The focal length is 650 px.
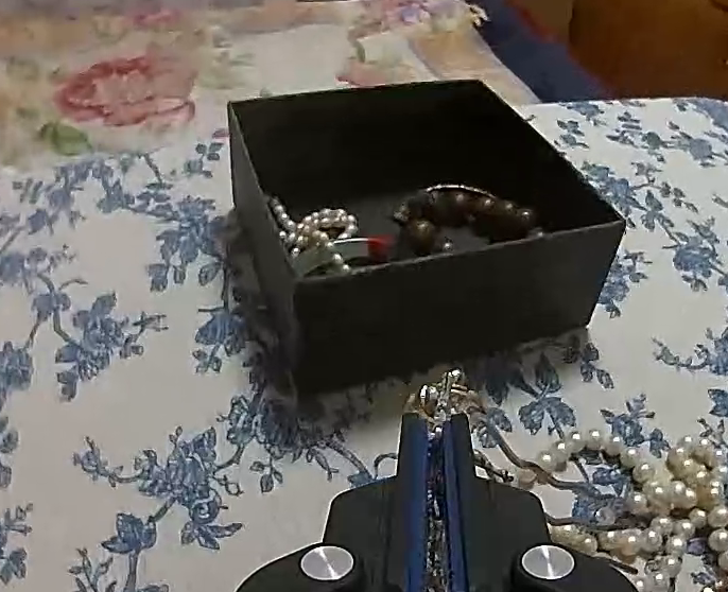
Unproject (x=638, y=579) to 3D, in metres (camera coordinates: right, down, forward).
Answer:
(0.086, 0.093, 0.184)

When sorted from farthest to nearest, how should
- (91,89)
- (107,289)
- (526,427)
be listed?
(91,89), (107,289), (526,427)

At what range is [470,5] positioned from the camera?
1418 millimetres

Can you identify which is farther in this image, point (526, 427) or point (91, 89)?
point (91, 89)

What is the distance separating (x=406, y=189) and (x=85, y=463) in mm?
209

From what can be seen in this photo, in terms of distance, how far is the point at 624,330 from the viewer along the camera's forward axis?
270 mm

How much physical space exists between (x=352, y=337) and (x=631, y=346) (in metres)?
0.12

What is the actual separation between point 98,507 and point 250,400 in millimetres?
69

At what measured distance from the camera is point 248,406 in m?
0.23

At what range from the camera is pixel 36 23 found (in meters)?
1.18

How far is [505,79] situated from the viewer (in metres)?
1.16

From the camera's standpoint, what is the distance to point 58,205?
1.040 feet

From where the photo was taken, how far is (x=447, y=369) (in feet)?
0.82

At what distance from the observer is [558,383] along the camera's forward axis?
0.809 feet

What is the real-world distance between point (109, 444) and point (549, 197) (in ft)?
0.67

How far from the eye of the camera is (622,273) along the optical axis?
11.77 inches

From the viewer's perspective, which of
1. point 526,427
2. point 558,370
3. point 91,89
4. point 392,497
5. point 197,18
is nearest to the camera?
point 392,497

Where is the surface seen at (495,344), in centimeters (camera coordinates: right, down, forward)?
(5.1, 1.9, 25.4)

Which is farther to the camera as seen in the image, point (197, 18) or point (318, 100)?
point (197, 18)

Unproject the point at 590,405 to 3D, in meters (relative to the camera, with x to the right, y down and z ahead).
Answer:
(0.087, 0.043, 0.239)

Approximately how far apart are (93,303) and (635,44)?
5.788 feet

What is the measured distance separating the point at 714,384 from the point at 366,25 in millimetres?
1215

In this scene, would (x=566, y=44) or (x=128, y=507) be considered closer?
(x=128, y=507)
